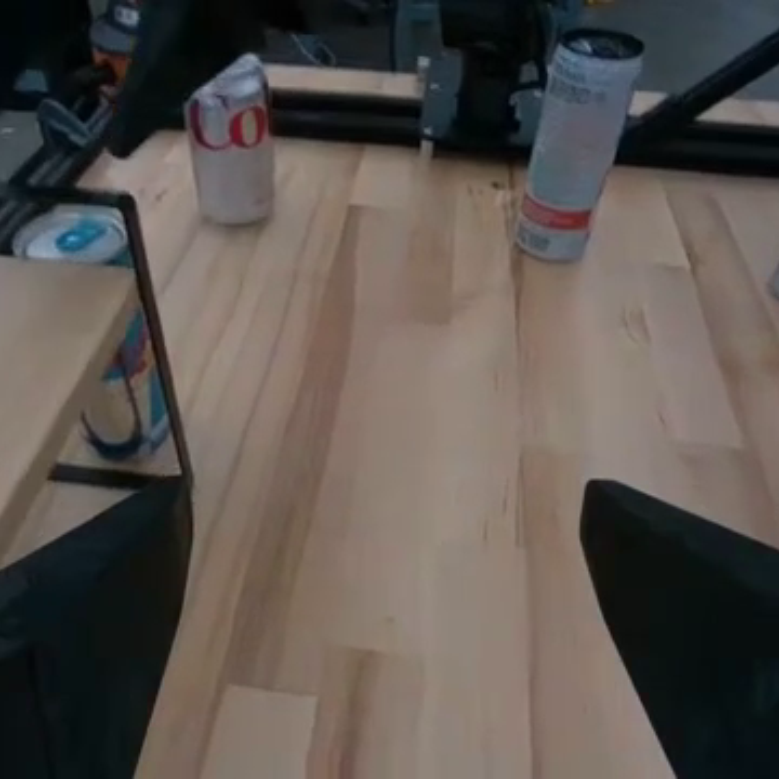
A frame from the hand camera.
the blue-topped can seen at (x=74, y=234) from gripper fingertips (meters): 0.271
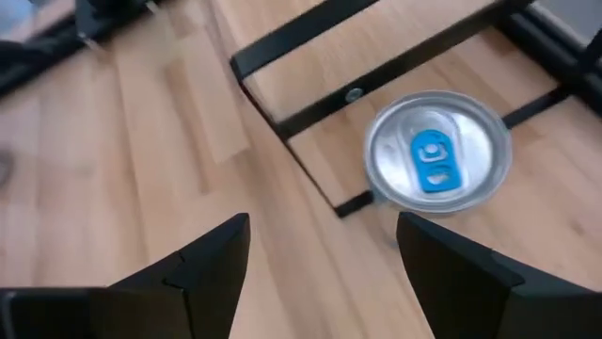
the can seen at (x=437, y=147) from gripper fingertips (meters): 0.052
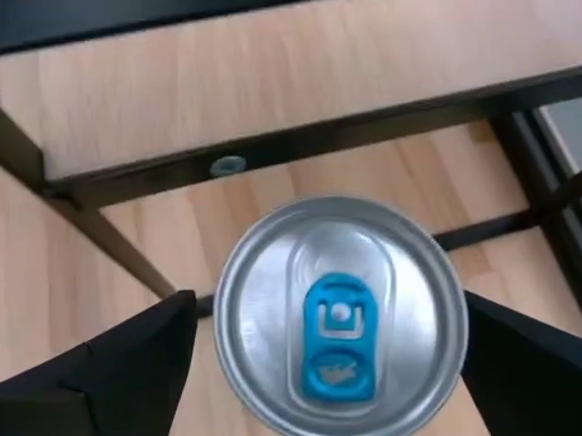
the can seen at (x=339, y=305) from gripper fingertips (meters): 0.025
